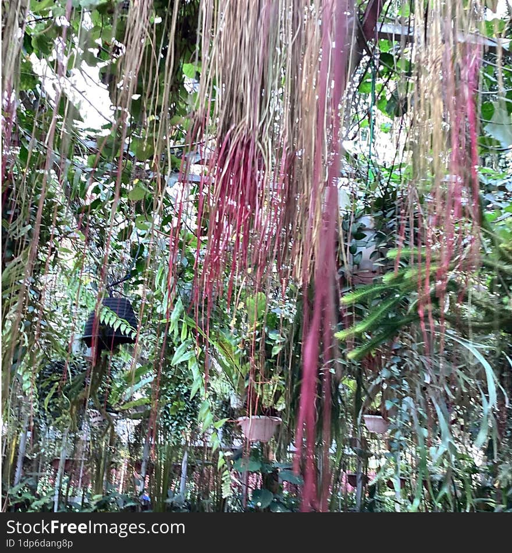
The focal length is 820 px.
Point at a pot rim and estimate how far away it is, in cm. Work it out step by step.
Pixel: (260, 417)
Edge pixels: (237, 418), (282, 419)
Apparent span = √((282 - 237)² + (419 - 418)²) = 45 px
Actual span ≈ 24.4 cm
Distance from the camera = focal length × actual span / apparent span = 820 × 24.4 / 45 = 444.6 cm
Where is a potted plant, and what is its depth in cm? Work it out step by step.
Pixel: (262, 410)
Edge pixels: (253, 441), (272, 376)
Apparent span = √((272 - 253)² + (441 - 376)²) = 68 px
Actual span ≈ 35.9 cm
Distance from the camera = focal length × actual span / apparent span = 820 × 35.9 / 68 = 432.9 cm
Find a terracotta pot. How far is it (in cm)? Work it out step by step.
Pixel: (259, 427)
Edge pixels: (241, 428), (281, 421)
Apparent span = √((281 - 241)² + (428 - 421)²) = 41 px
Actual span ≈ 21.5 cm
Distance from the camera = focal length × actual span / apparent span = 820 × 21.5 / 41 = 430.0 cm
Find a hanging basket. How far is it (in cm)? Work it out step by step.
Pixel: (109, 331)
Edge pixels: (88, 347), (131, 307)
Apparent span = √((131 - 88)² + (347 - 307)²) = 59 px
Actual span ≈ 31.4 cm
Distance from the camera = focal length × actual span / apparent span = 820 × 31.4 / 59 = 436.4 cm
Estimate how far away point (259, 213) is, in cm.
252.1
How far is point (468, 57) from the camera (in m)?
2.530
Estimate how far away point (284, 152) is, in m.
2.519
